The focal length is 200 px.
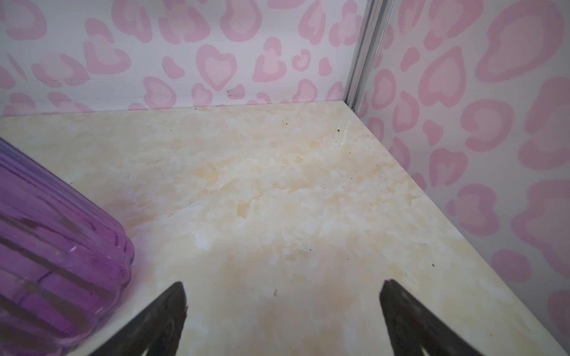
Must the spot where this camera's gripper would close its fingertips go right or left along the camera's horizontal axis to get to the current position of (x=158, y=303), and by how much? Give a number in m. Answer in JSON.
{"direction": "left", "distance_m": 0.048}

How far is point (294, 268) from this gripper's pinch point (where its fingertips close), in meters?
0.10

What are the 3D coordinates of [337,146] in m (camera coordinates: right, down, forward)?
(0.088, -0.049, 0.325)

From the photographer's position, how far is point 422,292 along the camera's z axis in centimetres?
18.1

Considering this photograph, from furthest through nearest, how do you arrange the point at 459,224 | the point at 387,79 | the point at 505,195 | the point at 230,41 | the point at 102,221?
1. the point at 387,79
2. the point at 230,41
3. the point at 459,224
4. the point at 505,195
5. the point at 102,221

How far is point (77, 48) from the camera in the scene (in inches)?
12.48

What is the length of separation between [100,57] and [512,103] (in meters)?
0.58

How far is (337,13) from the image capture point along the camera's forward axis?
367mm

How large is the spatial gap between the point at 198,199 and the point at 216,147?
0.317ft

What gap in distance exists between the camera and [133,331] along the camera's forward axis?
0.07 m

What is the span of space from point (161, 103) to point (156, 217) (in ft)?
0.91

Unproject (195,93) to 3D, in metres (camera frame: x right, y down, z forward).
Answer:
(-0.176, -0.160, 0.401)

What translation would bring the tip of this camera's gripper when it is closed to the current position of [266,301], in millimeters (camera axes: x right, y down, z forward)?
(-13, 47, 74)

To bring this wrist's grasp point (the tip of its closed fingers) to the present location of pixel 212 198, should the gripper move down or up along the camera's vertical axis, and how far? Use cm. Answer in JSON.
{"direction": "up", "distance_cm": 2.9}

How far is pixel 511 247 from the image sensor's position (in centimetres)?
23.3

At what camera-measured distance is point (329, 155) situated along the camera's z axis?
30.8 centimetres

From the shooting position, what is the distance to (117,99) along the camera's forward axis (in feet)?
1.23

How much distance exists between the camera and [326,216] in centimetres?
23.1

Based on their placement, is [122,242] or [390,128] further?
[390,128]

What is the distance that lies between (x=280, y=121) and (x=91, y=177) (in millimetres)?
278

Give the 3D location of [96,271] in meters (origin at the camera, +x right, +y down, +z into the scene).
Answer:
(-0.126, 0.058, 0.133)

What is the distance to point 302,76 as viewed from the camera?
42.7 centimetres

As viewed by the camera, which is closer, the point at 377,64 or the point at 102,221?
the point at 102,221

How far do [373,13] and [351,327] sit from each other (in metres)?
0.46

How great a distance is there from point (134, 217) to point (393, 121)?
16.94 inches

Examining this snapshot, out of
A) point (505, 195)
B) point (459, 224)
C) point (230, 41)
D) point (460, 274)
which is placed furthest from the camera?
point (230, 41)
